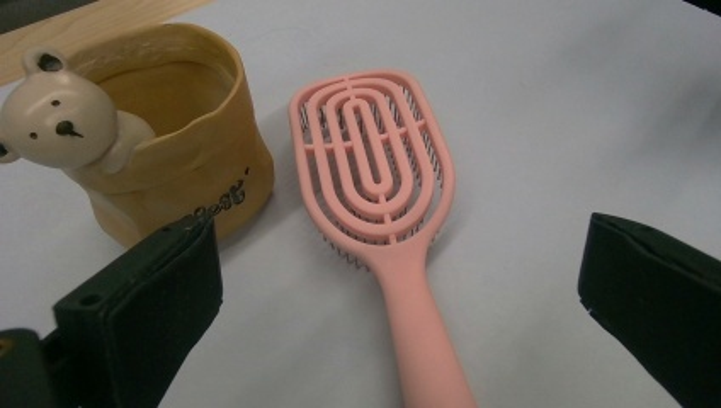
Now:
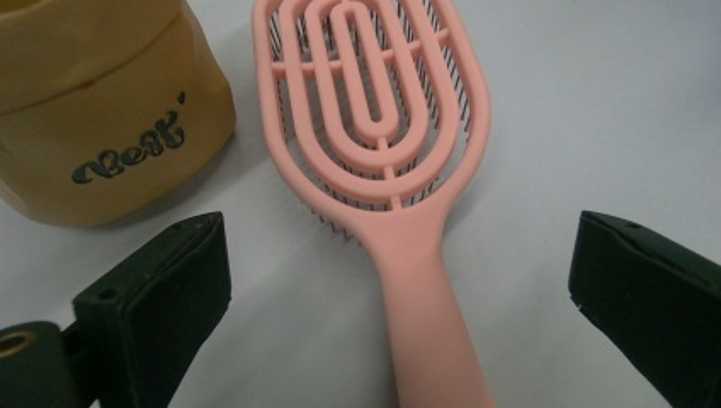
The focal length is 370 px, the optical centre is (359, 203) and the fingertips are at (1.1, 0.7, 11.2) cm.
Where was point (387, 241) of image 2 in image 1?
[387, 267]
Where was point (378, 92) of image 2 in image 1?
[377, 162]
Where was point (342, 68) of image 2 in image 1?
[352, 147]
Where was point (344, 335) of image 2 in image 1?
[358, 338]
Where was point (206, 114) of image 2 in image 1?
[258, 180]
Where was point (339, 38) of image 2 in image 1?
[350, 126]
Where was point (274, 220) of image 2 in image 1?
[304, 254]
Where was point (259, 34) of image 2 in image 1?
[294, 124]
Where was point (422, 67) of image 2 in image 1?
[408, 145]
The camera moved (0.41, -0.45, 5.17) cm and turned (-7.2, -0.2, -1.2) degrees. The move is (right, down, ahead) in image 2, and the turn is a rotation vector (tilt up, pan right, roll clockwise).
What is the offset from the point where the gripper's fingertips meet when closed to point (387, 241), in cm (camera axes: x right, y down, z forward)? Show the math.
In image 1: (387, 267)
Lens distortion: small
With the camera's turn undone = (387, 267) rotated by (7.2, 0.2, 1.2) degrees = (387, 220)
Parallax in y = 220 − 241 = -21 px
Pixels from centre = 220 − 203 = 17 px
Depth = (focal length × move down − pixels from centre × move ahead) ÷ parallax = (370 × (-0.45) − 17 × 5.17) ÷ (-21) = (-166.5 − 87.89) ÷ (-21) = -254.39 ÷ (-21) = 12.1 cm
Right of the camera = (x − centre x) × depth ÷ focal length = (387 − 359) × 12.1 ÷ 370 = 0.9 cm
Down from the camera = (y − centre y) × depth ÷ focal length = (241 − 203) × 12.1 ÷ 370 = 1.2 cm
Offset = (right, down, depth) − fingertips = (0.9, 1.2, 12.1) − (1.1, 0.7, 11.2) = (-0.2, 0.5, 0.9) cm
Between the fingers? maybe
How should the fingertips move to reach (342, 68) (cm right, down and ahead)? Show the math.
In image 1: (352, 147)
Lens distortion: small
With the camera's turn undone = (352, 147) rotated by (7.2, 0.2, 1.2) degrees = (355, 98)
Parallax in y = 98 − 68 = 30 px
Pixels from centre = 98 − 203 = -105 px
Depth = (focal length × move down − pixels from centre × move ahead) ÷ parallax = (370 × (-0.45) − (-105) × 5.17) ÷ 30 = (-166.5 − (-542.85)) ÷ 30 = 376.35 ÷ 30 = 12.5 cm
Right of the camera = (x − centre x) × depth ÷ focal length = (342 − 359) × 12.5 ÷ 370 = -0.6 cm
Down from the camera = (y − centre y) × depth ÷ focal length = (68 − 203) × 12.5 ÷ 370 = -4.6 cm
Offset = (right, down, depth) − fingertips = (-0.6, -4.6, 12.5) − (1.1, 0.7, 11.2) = (-1.7, -5.3, 1.3) cm
Between the fingers? no
